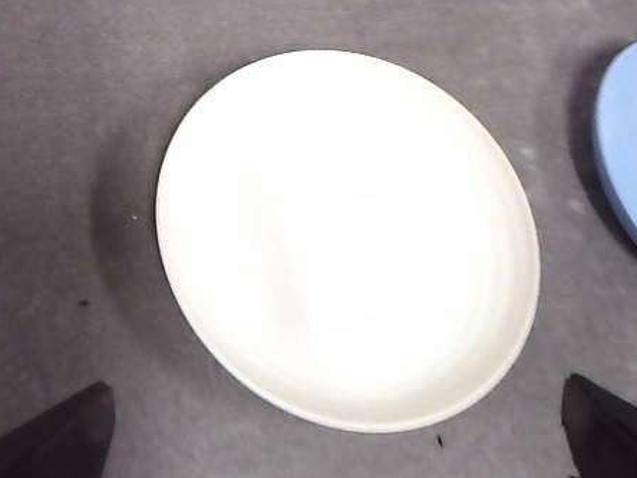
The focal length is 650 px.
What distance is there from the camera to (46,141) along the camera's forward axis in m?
0.320

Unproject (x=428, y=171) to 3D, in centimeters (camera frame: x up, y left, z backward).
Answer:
(3.9, -6.3, -37.1)

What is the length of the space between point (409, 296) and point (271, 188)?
3.61 inches

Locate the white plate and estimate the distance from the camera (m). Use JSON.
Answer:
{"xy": [347, 240], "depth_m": 0.343}

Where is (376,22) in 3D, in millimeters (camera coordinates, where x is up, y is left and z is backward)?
(136, -37, -409)

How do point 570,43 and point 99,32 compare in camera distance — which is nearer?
point 99,32

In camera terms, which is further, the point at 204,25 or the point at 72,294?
the point at 204,25

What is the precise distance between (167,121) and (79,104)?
0.140 feet

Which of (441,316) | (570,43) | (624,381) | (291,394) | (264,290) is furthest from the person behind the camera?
(570,43)

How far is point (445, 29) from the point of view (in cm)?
42.4

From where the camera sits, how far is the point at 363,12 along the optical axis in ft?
1.340

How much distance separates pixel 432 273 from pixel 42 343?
0.193m

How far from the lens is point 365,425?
28.6 centimetres

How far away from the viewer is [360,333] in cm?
32.4

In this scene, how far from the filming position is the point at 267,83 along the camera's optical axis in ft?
1.131

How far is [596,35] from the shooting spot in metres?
0.467

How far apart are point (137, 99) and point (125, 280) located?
98 mm

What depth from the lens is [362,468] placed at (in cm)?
30.8
